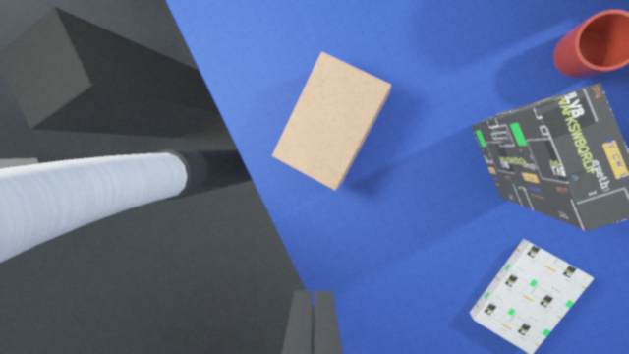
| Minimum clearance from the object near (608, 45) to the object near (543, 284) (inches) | 9 inches |
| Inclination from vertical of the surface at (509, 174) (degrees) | 0 deg |
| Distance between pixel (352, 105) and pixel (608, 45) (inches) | 13 inches |
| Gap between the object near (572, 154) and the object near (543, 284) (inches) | 3 inches |
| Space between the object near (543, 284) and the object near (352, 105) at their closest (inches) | 11 inches |
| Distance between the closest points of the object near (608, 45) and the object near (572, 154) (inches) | 3 inches |
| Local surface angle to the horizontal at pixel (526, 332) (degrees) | 0 deg |
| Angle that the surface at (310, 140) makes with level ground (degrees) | 0 deg |
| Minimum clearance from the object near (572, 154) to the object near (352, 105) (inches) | 5 inches |
